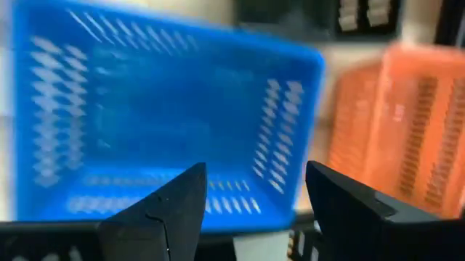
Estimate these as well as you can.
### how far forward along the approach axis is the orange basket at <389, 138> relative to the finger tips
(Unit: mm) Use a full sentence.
Counting only the direction the gripper points, the orange basket at <389, 138> is ahead of the jaw tips by 126 millimeters.

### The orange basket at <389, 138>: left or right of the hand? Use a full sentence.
With respect to the fingers, the orange basket at <389, 138> is located on the right.

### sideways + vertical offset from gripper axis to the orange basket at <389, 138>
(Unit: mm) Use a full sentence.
To line the gripper up with the orange basket at <389, 138> in its own frame, it should move 143 millimeters to the right and 34 millimeters down.

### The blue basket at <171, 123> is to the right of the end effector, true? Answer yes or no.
no

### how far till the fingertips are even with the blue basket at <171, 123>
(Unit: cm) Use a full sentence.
The blue basket at <171, 123> lies ahead of the gripper tips, along the gripper axis, by 7.6 centimeters.

